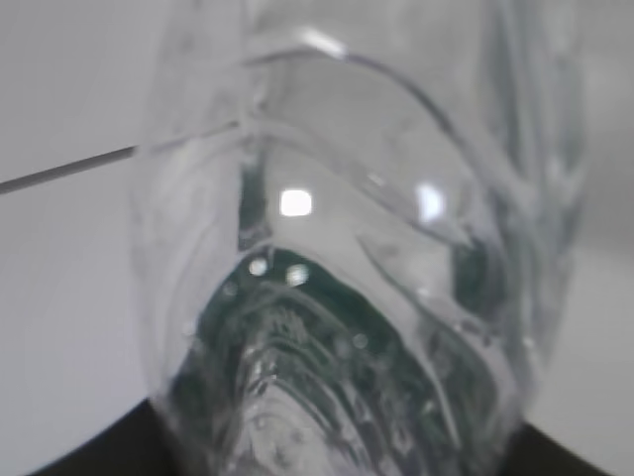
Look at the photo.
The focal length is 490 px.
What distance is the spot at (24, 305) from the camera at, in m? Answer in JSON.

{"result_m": 0.353}

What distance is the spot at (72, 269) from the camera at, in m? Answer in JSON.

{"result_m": 0.366}

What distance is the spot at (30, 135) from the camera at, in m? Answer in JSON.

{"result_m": 0.324}

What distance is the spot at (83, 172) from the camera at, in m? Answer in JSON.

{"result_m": 0.352}

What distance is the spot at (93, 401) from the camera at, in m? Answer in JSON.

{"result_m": 0.406}

